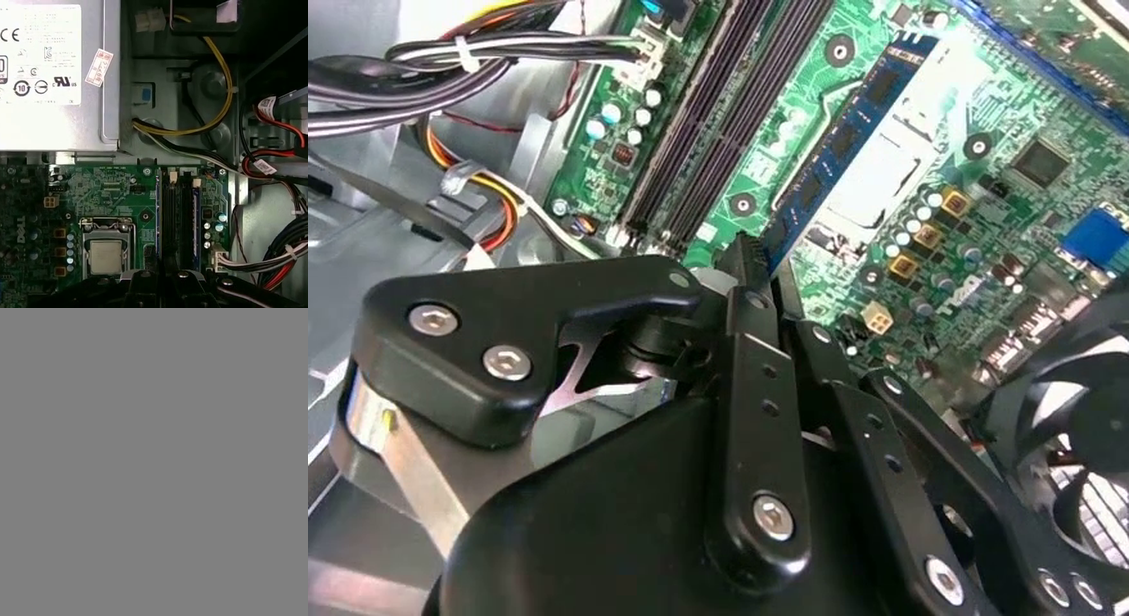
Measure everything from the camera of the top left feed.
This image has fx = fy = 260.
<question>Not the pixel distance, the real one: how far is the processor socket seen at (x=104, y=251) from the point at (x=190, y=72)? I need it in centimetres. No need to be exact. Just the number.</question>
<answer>19</answer>
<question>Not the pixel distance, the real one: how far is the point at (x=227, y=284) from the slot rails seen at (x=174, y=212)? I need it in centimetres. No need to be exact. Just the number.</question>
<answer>14</answer>
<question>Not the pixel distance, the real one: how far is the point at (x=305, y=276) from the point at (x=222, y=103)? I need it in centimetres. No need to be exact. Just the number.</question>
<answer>20</answer>
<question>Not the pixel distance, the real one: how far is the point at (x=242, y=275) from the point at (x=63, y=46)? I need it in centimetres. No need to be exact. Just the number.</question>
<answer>24</answer>
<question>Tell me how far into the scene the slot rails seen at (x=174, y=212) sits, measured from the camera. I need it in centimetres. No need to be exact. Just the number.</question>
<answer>24</answer>
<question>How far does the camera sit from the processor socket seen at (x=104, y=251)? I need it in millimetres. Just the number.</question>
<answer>236</answer>
